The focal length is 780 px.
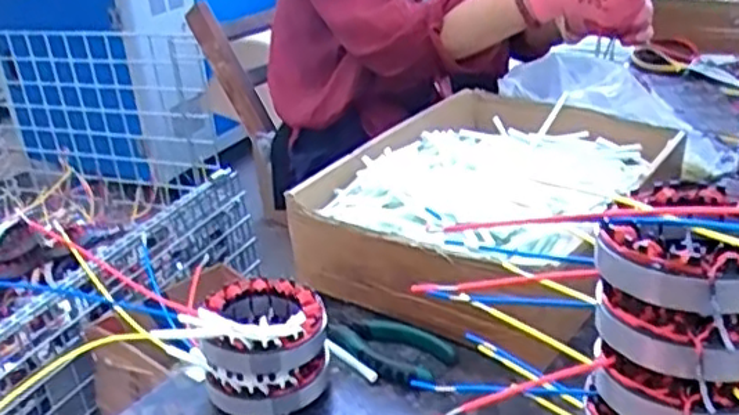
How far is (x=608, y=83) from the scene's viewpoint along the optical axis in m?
0.77

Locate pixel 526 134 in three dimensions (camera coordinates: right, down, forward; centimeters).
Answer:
(16.2, -7.5, 80.4)

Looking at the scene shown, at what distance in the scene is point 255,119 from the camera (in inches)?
50.51

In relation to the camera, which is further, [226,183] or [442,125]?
[226,183]

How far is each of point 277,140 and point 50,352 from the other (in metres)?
0.45

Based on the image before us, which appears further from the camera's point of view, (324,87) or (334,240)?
(324,87)

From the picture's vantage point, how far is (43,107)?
1.60 metres

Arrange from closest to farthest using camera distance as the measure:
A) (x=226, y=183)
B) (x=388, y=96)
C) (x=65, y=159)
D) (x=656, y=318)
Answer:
(x=656, y=318) → (x=388, y=96) → (x=226, y=183) → (x=65, y=159)

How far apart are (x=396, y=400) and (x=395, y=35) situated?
19.50 inches

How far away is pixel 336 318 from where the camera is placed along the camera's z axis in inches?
24.30

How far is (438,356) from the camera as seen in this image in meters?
0.59

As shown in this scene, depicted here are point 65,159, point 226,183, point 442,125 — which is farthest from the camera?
point 65,159

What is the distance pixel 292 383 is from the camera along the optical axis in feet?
1.72

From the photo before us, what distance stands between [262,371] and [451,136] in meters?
0.37

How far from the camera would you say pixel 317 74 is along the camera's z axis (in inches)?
43.02

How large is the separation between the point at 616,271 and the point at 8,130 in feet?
5.39

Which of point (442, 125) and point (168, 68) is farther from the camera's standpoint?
point (168, 68)

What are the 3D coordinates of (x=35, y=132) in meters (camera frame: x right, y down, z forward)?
(-0.686, -0.155, 1.604)

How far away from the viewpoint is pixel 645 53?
1.18 metres

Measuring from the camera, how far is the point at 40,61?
1.56m

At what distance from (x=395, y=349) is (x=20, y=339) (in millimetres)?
685

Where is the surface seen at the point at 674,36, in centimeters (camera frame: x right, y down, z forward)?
(46.4, -26.0, 118.8)

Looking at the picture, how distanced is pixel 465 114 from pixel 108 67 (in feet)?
2.85
